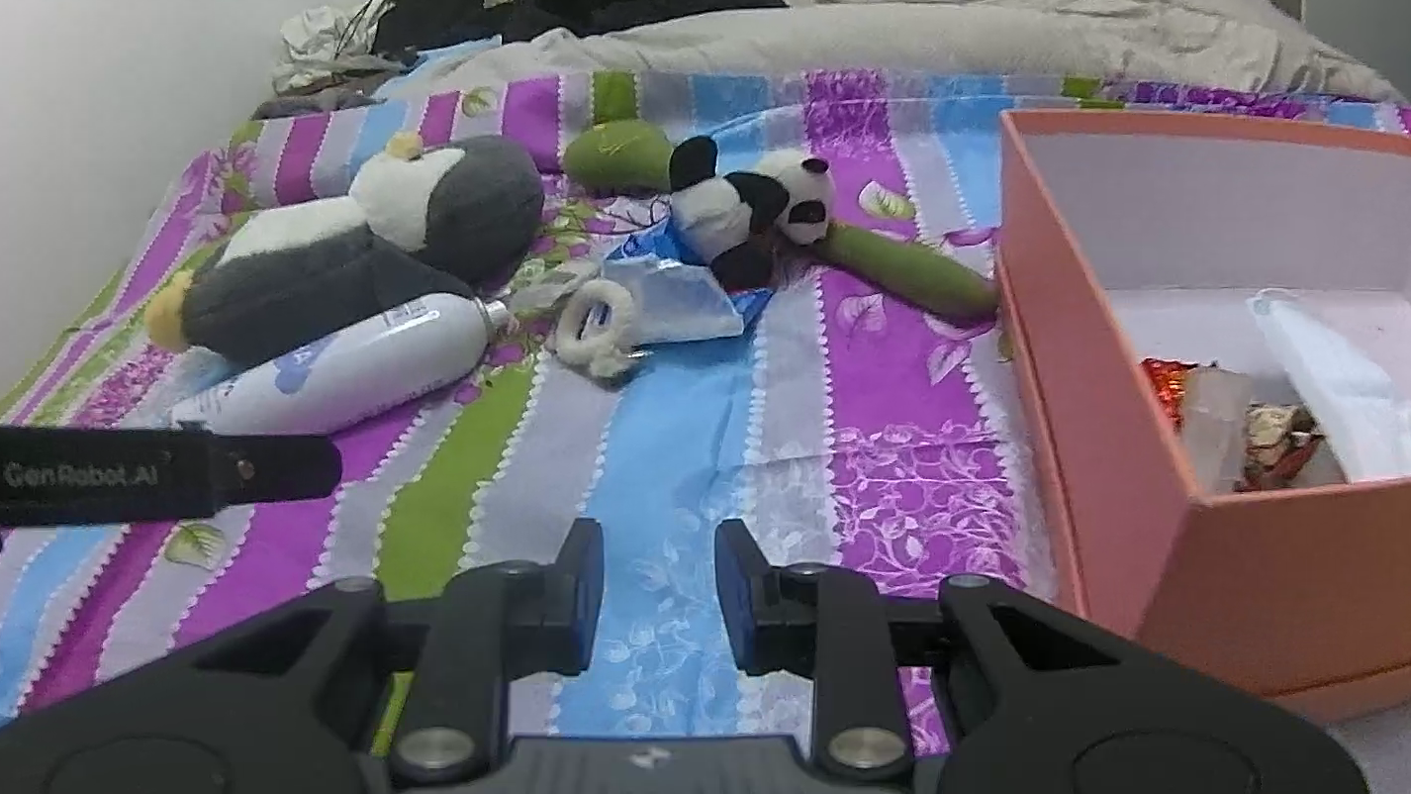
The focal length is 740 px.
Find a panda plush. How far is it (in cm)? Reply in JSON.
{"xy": [727, 220], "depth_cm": 44.9}
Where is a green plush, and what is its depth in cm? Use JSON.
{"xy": [622, 157], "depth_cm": 63.0}
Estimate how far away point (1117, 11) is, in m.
0.70
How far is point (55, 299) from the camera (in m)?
1.04
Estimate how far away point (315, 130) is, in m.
0.82
